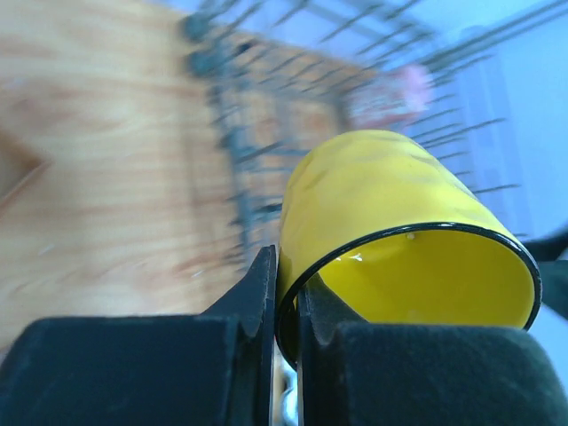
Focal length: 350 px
Distance of point (x=0, y=323) from the lens? 30.1 centimetres
Find the distance between point (x=480, y=120) and the camera. 71.3 centimetres
the depth at point (x=427, y=313)? 14.7 centimetres
Does the camera see point (x=106, y=83) from a shorter distance than point (x=232, y=73)? Reply YES or NO. YES
Please tell me the depth of point (x=523, y=398) as seen from the camera. 2.9 centimetres
Work out how far point (x=303, y=264) is from the camera's viewpoint. 10.2 centimetres
